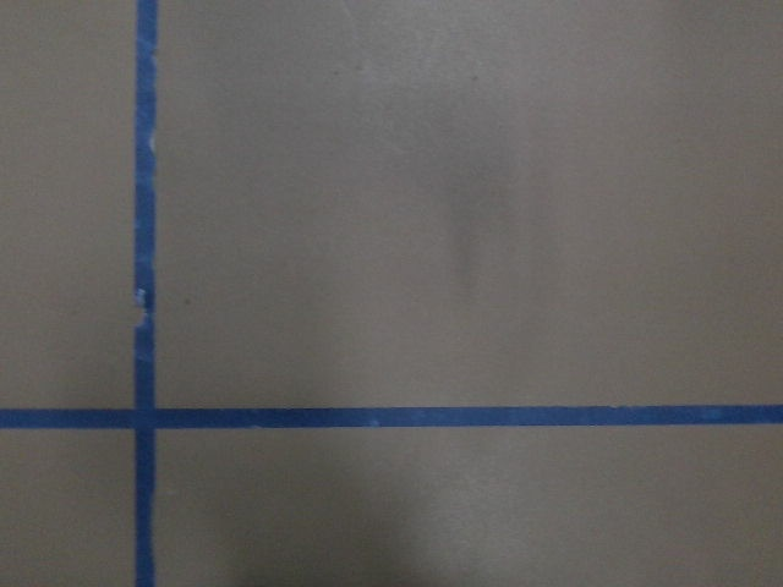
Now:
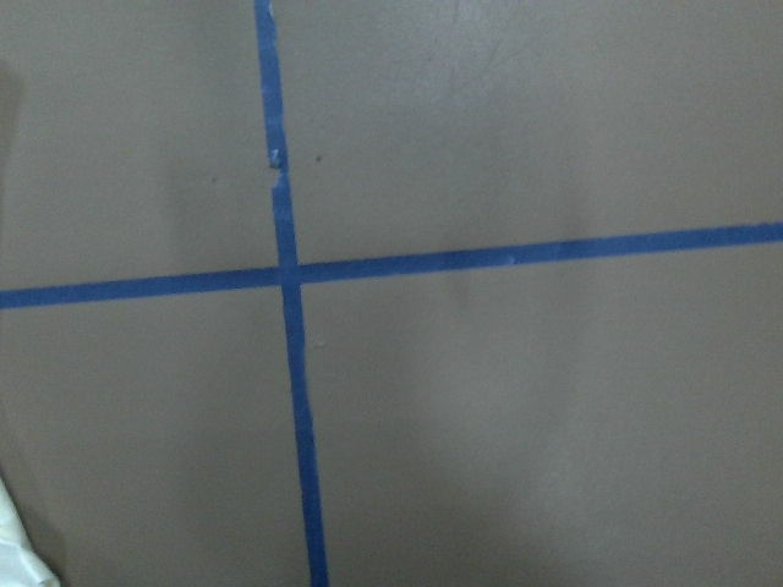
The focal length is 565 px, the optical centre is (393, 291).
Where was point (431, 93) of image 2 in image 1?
[311, 248]
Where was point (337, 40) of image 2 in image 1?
[218, 183]
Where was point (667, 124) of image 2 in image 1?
[540, 305]
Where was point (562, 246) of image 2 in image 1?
[428, 414]
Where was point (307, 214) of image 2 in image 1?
[170, 358]
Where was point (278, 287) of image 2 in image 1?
[131, 431]
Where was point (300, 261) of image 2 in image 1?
[158, 405]
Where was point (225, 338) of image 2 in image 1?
[69, 479]
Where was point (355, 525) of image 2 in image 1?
out of view
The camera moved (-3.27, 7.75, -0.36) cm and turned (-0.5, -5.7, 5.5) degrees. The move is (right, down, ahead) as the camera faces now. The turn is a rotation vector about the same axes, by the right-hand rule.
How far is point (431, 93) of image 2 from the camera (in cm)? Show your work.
Same point in image 1: (311, 248)
Lens distortion: small
With the camera's turn undone = (311, 248) rotated by (0.5, 5.7, -5.5) degrees = (364, 249)
Disparity in y = 249 - 93 = 156 px
Pixels from centre = 249 - 291 = -42 px
Depth = (focal length × move down - pixels from centre × move ahead) / disparity = (565 × 7.75 - (-42) × (-0.36)) / 156 = (4378.75 - 15.12) / 156 = 4363.63 / 156 = 28.0 cm
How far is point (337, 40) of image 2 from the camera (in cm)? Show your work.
Same point in image 1: (218, 183)
Lens distortion: small
With the camera's turn undone = (218, 183) rotated by (0.5, 5.7, -5.5) degrees = (268, 195)
Disparity in y = 195 - 40 = 155 px
Pixels from centre = 195 - 291 = -96 px
Depth = (focal length × move down - pixels from centre × move ahead) / disparity = (565 × 7.75 - (-96) × (-0.36)) / 155 = (4378.75 - 34.56) / 155 = 4344.19 / 155 = 28.0 cm
